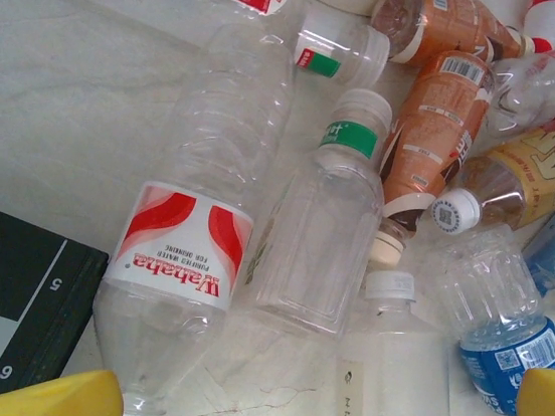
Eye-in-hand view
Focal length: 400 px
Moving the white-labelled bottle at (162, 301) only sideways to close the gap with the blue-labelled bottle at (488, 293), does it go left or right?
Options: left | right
right
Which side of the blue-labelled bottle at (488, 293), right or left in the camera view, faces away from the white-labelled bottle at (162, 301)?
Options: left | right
right
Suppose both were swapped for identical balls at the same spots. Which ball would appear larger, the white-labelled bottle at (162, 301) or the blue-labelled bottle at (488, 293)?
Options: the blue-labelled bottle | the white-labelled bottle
the white-labelled bottle
